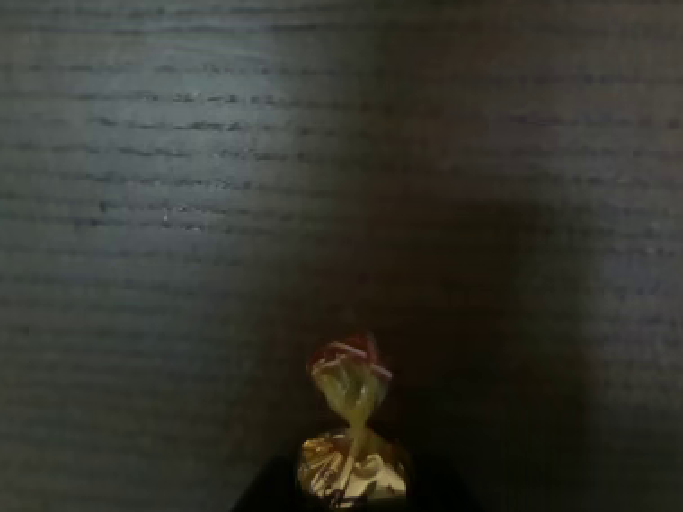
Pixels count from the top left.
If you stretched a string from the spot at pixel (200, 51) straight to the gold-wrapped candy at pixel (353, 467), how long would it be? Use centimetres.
Just about 6.4 cm.
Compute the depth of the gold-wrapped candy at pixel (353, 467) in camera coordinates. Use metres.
Somewhere near 0.084 m.
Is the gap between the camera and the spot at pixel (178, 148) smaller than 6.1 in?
yep
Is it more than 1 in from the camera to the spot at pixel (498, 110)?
yep
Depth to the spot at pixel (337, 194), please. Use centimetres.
About 8.8 cm from the camera.
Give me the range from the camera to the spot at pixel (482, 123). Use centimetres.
8.5 cm.
